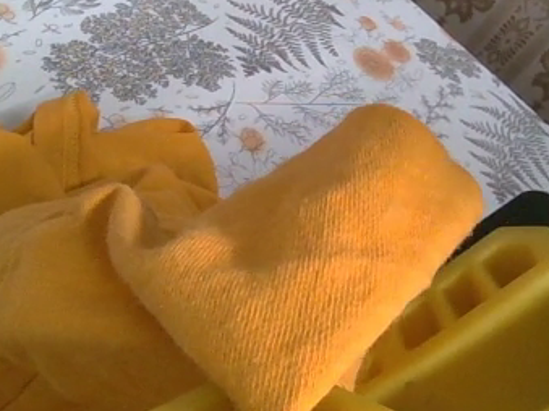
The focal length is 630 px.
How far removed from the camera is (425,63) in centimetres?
59.3

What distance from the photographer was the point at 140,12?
472 mm

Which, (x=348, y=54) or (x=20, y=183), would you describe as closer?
(x=20, y=183)

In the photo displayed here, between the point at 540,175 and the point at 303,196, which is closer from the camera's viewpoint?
the point at 303,196

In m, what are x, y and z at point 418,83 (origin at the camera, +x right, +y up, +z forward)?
(0.130, 0.111, 0.570)

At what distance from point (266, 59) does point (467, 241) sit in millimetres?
381

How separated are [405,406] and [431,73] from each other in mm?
497

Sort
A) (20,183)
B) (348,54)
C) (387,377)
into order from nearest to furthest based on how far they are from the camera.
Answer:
(387,377) < (20,183) < (348,54)

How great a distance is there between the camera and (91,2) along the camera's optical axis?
0.455 m

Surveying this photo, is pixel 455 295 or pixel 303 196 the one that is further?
pixel 455 295

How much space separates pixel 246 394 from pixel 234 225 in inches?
1.05

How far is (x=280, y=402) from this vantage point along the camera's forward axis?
0.237 ft

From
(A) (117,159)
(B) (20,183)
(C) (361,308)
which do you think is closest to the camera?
(C) (361,308)

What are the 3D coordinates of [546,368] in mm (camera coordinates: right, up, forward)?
(59, -35, 139)

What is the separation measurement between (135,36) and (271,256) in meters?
0.405

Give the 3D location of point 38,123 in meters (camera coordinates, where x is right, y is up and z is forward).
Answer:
(-0.117, 0.040, 0.305)

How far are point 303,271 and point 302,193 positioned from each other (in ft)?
0.050

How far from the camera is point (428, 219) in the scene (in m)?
0.092

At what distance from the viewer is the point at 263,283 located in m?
0.081

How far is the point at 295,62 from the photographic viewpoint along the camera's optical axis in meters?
0.514

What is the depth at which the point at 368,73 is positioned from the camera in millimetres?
546

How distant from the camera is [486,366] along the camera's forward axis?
0.135 m
